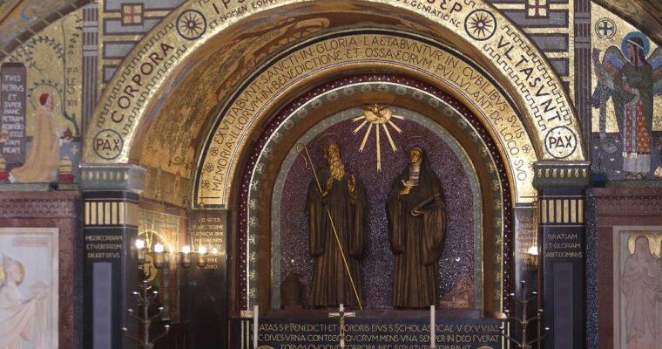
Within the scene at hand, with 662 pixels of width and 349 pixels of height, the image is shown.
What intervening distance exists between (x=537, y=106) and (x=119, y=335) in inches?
232

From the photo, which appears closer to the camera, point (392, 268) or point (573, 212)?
point (573, 212)

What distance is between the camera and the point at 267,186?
64.3 feet

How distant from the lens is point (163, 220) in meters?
18.2

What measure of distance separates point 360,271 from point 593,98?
5.26m

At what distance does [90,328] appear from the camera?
53.1 feet

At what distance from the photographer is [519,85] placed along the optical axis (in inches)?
626

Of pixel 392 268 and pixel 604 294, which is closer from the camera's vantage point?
pixel 604 294

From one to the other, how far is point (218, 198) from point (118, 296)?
3.22 metres

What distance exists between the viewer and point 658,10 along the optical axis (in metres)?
15.8

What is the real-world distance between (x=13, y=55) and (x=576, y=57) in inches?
283

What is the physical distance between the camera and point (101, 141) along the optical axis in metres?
16.3

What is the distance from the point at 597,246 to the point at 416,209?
399cm

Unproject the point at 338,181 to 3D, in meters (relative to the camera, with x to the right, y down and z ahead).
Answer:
(0.11, 0.11, 19.70)

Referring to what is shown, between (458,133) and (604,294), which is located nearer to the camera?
(604,294)

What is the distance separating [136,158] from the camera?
1653 cm

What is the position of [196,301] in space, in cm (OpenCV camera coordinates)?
(-196, 184, 1878)

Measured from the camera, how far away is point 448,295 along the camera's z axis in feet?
63.9

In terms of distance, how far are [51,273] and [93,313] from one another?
77 cm

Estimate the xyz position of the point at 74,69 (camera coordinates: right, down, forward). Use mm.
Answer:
(-3292, -1347, 16578)

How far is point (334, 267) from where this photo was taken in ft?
64.2
